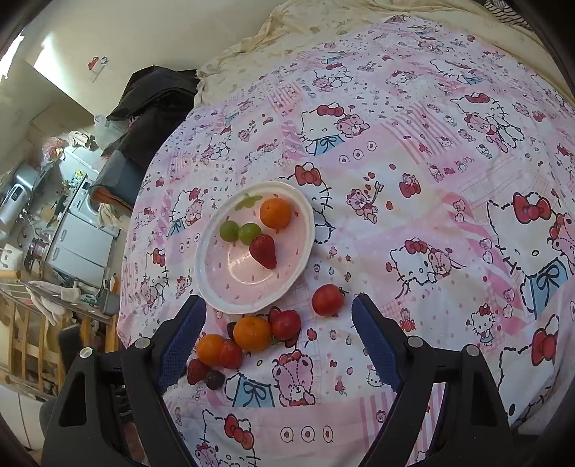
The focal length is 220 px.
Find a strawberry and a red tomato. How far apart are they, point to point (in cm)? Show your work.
Strawberry: at (262, 248), depth ≈ 27.9 cm
Red tomato: at (328, 299), depth ≈ 20.7 cm
Difference across the image ≈ 8.3 cm
Depth difference = 27.9 − 20.7 = 7.2 cm
Straight-line distance = √(difference across the image² + depth difference²) = √(8.3² + 7.2²) = 11.0 cm
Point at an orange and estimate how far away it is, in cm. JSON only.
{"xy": [252, 331], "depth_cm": 22.3}
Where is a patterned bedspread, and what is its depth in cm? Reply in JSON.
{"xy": [426, 148], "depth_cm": 21.0}
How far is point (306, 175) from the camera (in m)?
0.302
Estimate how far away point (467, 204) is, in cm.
16.5
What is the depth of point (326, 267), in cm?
24.1
